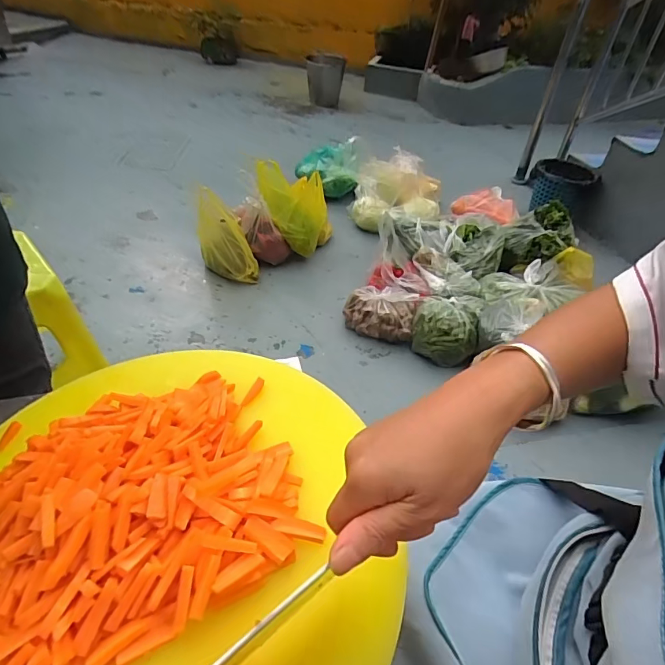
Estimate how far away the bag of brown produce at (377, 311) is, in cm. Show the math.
Edge pixels: (344, 304), (413, 320)
Physical span ~ 25.1 cm
Span in the image = sqrt((413 - 344)**2 + (320 - 304)**2) = 71 px
Focal length ~ 450 px
Distance from the camera = focal length * physical span / span in the image = 450 * 25.1 / 71 = 159.1 cm
